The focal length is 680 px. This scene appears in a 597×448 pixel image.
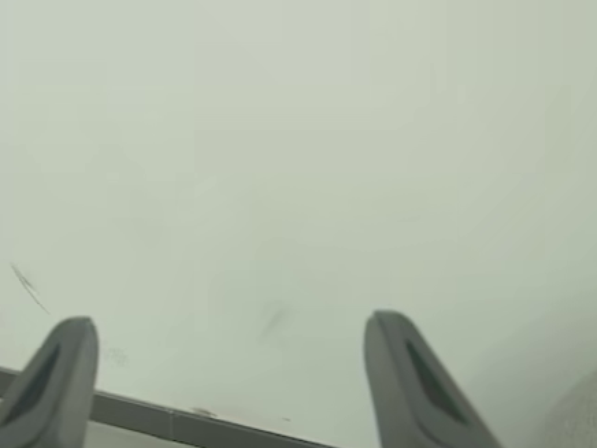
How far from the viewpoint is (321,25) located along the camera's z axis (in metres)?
0.461

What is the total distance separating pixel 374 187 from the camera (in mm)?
503

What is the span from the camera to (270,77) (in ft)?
1.588

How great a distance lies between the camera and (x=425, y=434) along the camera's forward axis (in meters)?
0.083

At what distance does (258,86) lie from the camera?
1.606 ft

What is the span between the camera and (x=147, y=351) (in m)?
0.628

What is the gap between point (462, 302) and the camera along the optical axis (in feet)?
1.734

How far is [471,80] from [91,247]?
1.091ft

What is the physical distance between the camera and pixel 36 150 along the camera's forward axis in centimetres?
55.3

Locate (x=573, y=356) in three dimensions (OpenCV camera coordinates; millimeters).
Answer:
(202, 100, 529)

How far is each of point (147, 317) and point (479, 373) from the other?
0.287 metres

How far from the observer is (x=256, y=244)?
547 mm

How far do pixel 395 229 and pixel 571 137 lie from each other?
12.6 centimetres

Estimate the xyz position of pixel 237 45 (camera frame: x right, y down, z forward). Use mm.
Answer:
(-42, -119, 479)

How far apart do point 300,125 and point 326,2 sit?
82mm

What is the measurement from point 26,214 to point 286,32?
0.286 meters

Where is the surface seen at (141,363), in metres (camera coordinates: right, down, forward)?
(-0.149, 0.135, 0.636)

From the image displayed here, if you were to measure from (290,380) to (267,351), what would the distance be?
0.116ft
